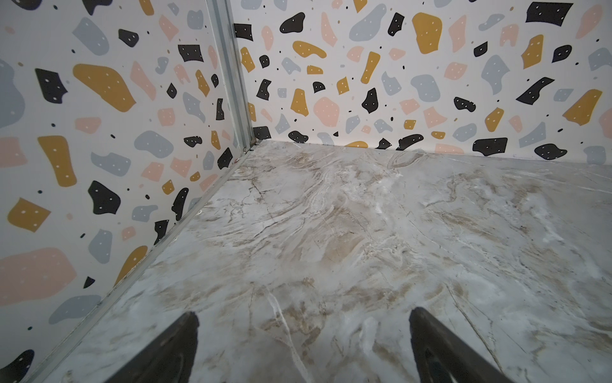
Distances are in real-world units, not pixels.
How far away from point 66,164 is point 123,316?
0.17 metres

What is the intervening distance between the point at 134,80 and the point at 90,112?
0.07 metres

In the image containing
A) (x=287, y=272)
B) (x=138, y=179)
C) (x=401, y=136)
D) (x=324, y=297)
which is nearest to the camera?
(x=324, y=297)

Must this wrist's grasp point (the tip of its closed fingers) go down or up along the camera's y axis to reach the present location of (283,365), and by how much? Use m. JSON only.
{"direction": "down", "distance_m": 0.073}

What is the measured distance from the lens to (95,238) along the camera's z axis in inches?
10.23

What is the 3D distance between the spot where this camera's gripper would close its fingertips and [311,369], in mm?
107

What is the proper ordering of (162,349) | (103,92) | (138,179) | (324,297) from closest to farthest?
(162,349) → (324,297) → (103,92) → (138,179)

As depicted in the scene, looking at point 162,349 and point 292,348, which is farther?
point 292,348

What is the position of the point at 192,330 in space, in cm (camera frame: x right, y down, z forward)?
(-4.5, 5.0, 8.9)

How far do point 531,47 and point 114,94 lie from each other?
0.62 metres

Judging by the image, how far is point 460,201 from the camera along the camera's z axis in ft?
1.03

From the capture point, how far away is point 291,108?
0.49 metres

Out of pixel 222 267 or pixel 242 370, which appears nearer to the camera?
pixel 242 370

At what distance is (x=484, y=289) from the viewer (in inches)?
8.37

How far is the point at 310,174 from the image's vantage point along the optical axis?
0.39m

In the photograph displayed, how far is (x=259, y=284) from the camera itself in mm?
230

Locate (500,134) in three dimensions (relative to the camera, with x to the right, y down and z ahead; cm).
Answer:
(39.0, -12.4, 41.7)

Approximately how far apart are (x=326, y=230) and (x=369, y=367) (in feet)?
0.48

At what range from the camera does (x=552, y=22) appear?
322 millimetres

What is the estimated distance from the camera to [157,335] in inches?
7.70

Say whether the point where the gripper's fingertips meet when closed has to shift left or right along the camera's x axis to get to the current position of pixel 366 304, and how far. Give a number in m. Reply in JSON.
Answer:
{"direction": "right", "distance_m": 0.064}

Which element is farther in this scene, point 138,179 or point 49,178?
point 138,179

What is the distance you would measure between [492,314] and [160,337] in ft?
0.85

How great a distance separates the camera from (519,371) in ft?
0.54

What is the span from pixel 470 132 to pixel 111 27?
60.1cm

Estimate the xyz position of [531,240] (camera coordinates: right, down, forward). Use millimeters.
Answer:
(276, 42, 255)

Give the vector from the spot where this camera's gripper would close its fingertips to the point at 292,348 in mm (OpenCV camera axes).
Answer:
(-7, 66, 89)
